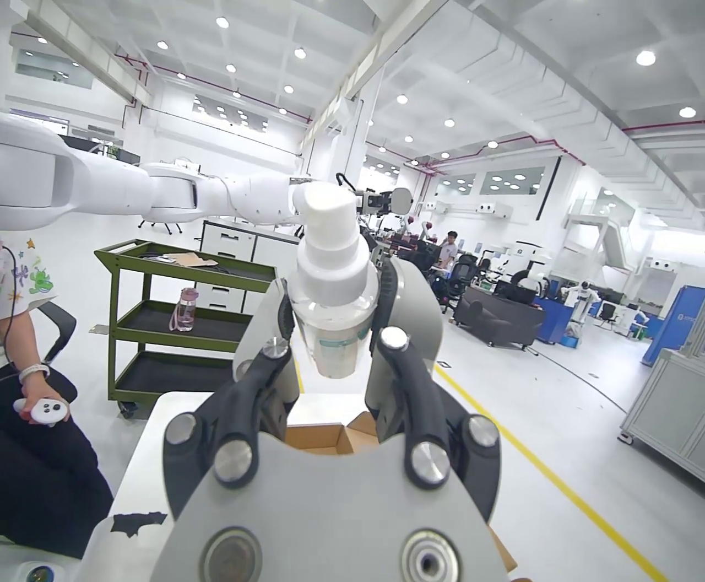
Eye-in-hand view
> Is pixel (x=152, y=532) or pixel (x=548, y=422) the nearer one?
Of pixel (x=152, y=532) and pixel (x=548, y=422), the camera is closer to pixel (x=152, y=532).
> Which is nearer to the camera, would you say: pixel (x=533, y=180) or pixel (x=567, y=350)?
When pixel (x=533, y=180) and pixel (x=567, y=350) are compared by distance to the camera, the closer is pixel (x=567, y=350).
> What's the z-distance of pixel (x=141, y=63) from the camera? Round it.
Looking through the camera, pixel (x=141, y=63) is about 549 cm away.
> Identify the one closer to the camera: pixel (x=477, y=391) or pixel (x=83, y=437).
Of the two, pixel (x=477, y=391) and pixel (x=83, y=437), the one nearest the camera is pixel (x=83, y=437).
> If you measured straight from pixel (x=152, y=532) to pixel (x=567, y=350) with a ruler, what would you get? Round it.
Pixel (x=152, y=532) and pixel (x=567, y=350) sit about 463 cm from each other.
